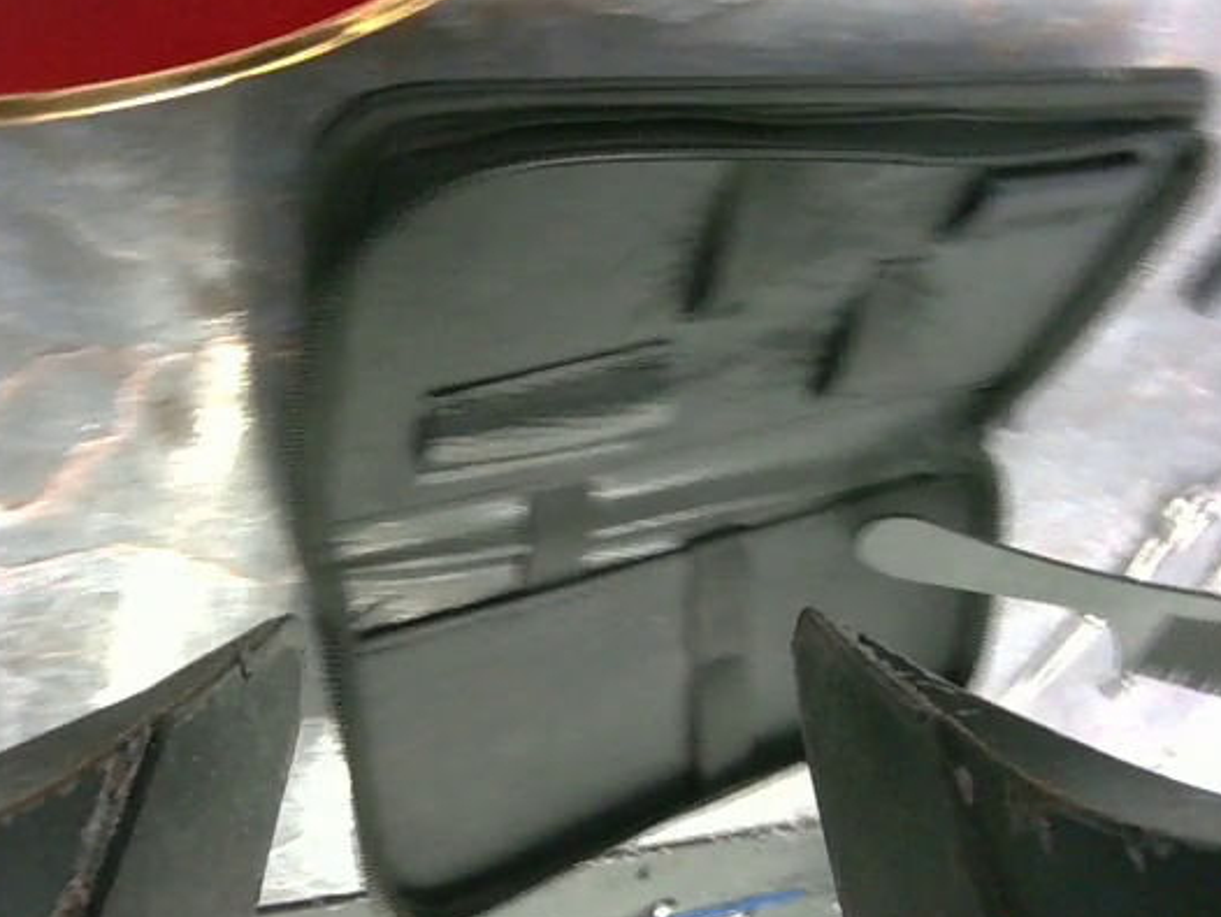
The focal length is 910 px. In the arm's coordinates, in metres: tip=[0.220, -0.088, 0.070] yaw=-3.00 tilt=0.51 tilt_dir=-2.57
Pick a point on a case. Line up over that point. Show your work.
Case: pixel (646, 335)
Spot straight below the gripper: (433, 471)
Error right in the image: about 0.047 m
Error up in the image: about 0.022 m
Image right, in the arm's axes = (cos(yaw), sin(yaw)) = (cos(-3.00), sin(-3.00)) = (-0.990, -0.141)
Image up, in the arm's axes = (-sin(yaw), cos(yaw)) = (0.141, -0.990)
Move = error right * image right + error up * image up = 0.047 * (-0.990, -0.141) + 0.022 * (0.141, -0.990) = (-0.043, -0.028) m
Target = tip + move = (0.220, -0.088) + (-0.043, -0.028) = (0.177, -0.116) m
Distance to move = sqrt((-0.043)^2 + (-0.028)^2) = 0.051 m
Lined up already (within 0.02 m)? 0.051 >= 0.02, so no
